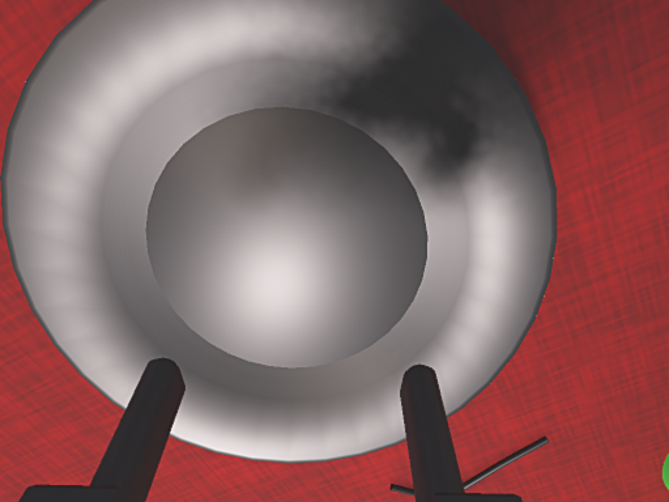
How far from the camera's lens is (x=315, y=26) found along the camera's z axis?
5.85 inches

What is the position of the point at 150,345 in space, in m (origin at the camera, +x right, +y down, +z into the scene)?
(-0.102, 0.052, 0.213)

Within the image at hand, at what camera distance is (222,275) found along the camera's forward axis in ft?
0.67

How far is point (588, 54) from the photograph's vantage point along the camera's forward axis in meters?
0.17

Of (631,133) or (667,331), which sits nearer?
(631,133)

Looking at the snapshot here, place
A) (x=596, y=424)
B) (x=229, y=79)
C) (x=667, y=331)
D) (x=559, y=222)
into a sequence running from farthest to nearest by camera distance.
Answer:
(x=596, y=424)
(x=667, y=331)
(x=559, y=222)
(x=229, y=79)

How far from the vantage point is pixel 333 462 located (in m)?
0.26

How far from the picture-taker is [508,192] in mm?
171

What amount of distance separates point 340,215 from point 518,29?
110mm

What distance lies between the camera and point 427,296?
0.21m

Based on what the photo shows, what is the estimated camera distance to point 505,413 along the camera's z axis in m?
0.25

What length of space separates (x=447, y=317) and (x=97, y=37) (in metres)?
0.20

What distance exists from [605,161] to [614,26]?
0.06 meters

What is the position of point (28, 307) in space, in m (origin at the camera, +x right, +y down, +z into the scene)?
(-0.173, 0.032, 0.217)

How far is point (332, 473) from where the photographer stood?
0.27m

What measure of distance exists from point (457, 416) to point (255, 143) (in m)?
0.21

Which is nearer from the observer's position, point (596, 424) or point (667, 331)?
point (667, 331)
